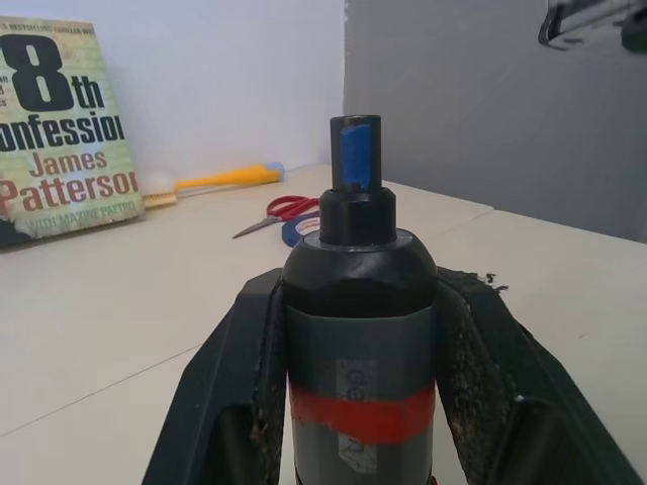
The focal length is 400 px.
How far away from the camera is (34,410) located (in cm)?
21.0

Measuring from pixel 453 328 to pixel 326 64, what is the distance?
741mm

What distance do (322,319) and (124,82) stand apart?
56.5 cm

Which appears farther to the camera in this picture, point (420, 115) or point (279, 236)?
point (420, 115)

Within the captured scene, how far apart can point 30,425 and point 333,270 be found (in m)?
0.21

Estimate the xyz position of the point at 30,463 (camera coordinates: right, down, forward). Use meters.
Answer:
(-0.134, 0.099, 0.181)

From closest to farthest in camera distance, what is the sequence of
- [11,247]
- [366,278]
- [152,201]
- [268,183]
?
1. [366,278]
2. [11,247]
3. [152,201]
4. [268,183]

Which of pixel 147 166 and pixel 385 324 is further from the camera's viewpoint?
pixel 147 166

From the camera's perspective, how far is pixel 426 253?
0.274ft

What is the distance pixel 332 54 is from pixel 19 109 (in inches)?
19.75

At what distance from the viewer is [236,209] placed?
541mm

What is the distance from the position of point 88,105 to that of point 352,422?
20.88 inches

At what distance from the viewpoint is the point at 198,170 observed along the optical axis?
618 mm

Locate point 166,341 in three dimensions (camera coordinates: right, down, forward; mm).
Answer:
(-107, 64, 271)

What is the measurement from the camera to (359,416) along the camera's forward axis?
80 millimetres

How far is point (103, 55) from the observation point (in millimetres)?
497

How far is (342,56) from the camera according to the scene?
2.433 feet

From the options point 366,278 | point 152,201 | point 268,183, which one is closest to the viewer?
point 366,278

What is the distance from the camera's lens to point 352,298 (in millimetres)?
75

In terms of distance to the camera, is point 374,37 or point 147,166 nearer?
point 147,166

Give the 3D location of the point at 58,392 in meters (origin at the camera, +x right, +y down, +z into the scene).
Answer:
(-0.150, 0.082, 0.223)

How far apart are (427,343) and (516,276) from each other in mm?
316

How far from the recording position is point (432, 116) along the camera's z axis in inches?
25.30
